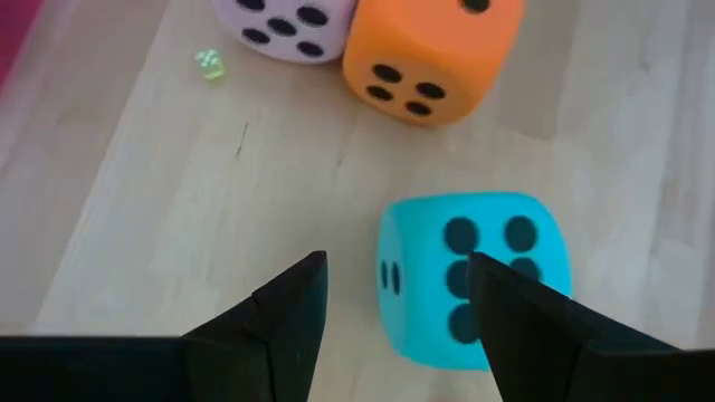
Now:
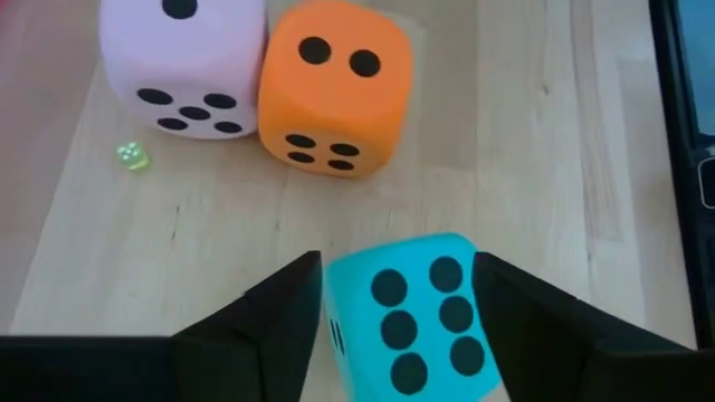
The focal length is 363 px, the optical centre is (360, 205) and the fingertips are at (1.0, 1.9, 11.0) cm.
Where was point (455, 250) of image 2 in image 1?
[532, 212]
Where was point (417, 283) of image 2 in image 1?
[489, 237]
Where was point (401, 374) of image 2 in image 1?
[460, 323]
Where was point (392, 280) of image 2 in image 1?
[465, 229]
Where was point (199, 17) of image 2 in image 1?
out of view
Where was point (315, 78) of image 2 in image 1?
[421, 4]
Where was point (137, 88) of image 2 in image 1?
out of view
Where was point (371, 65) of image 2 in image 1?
[480, 2]
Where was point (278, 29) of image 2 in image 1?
out of view
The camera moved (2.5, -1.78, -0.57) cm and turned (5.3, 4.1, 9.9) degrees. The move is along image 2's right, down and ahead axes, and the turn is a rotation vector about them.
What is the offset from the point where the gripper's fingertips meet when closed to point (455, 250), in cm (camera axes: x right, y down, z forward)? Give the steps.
Match in image 1: (532, 212)
Lens distortion: small
Without the rotation = (532, 212) rotated by (-5.3, -4.1, -9.9) degrees = (503, 218)
Disparity in x = 503 - 455 = 48 px
Pixels from centre = 503 - 360 = 143 px
Depth = (focal length * move right - pixels from centre * move ahead) / disparity = (363 * 2.5 - 143 * (-0.57)) / 48 = (907.5 - (-81.51)) / 48 = 989.01 / 48 = 20.6 cm
Right of the camera = (x - centre x) * depth / focal length = (455 - 360) * 20.6 / 363 = 5.4 cm
Down from the camera = (y - centre y) * depth / focal length = (250 - 205) * 20.6 / 363 = 2.6 cm
Offset = (right, down, depth) - fingertips = (5.4, 2.6, 20.6) - (1.0, 1.9, 11.0) = (4.4, 0.7, 9.6) cm
Between the fingers? no
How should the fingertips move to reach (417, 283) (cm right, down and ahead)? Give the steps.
Match in image 1: (489, 237)
Lens distortion: small
Without the rotation = (489, 237) rotated by (-5.3, -4.1, -9.9) degrees = (468, 250)
Disparity in x = 468 - 417 = 51 px
Pixels from centre = 468 - 360 = 108 px
Depth = (focal length * move right - pixels from centre * move ahead) / disparity = (363 * 2.5 - 108 * (-0.57)) / 51 = (907.5 - (-61.56)) / 51 = 969.06 / 51 = 19.0 cm
Right of the camera = (x - centre x) * depth / focal length = (417 - 360) * 19.0 / 363 = 3.0 cm
Down from the camera = (y - centre y) * depth / focal length = (283 - 205) * 19.0 / 363 = 4.1 cm
Offset = (right, down, depth) - fingertips = (3.0, 4.1, 19.0) - (1.0, 1.9, 11.0) = (2.0, 2.2, 8.0) cm
Between the fingers? no
